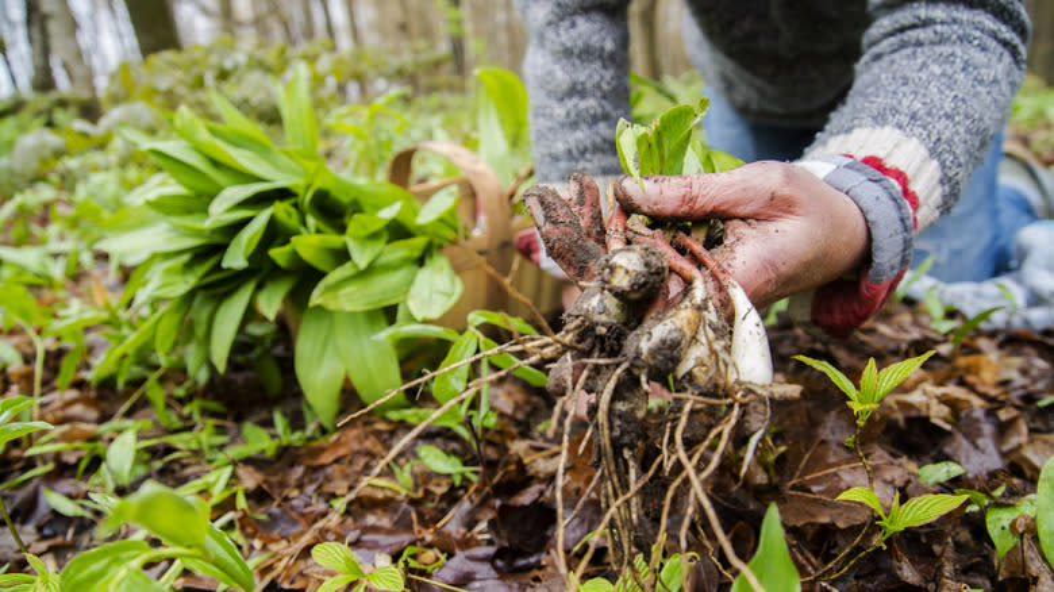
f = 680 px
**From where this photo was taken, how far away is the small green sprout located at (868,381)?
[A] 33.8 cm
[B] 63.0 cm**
[A]

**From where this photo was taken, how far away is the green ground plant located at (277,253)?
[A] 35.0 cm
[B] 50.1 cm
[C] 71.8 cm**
[B]

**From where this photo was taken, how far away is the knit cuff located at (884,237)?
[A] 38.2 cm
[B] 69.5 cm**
[A]

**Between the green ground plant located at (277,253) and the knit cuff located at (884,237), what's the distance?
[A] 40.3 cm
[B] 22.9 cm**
[A]

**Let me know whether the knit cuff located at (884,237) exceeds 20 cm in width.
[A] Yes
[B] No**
[B]

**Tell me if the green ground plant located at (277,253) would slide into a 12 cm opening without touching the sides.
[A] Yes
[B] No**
[B]

